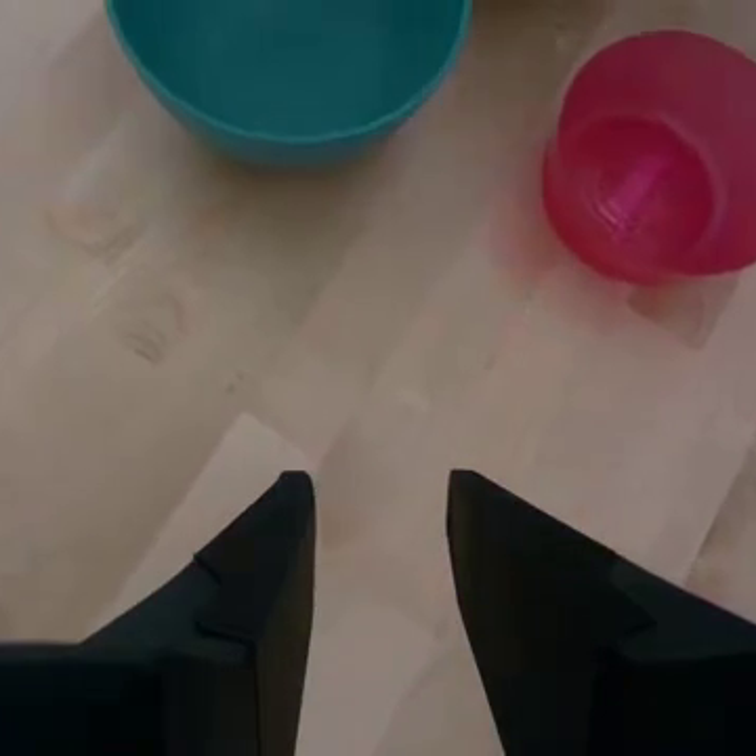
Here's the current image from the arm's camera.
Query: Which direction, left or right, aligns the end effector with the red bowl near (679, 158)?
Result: Right
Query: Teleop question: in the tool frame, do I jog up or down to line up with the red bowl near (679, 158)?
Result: Up
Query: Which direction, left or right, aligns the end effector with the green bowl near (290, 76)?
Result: Left
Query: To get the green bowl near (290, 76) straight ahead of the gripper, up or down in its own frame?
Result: Up
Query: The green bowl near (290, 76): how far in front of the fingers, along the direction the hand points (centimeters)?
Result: Approximately 26.6 cm
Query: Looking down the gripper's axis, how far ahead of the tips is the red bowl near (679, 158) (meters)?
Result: Approximately 0.272 m
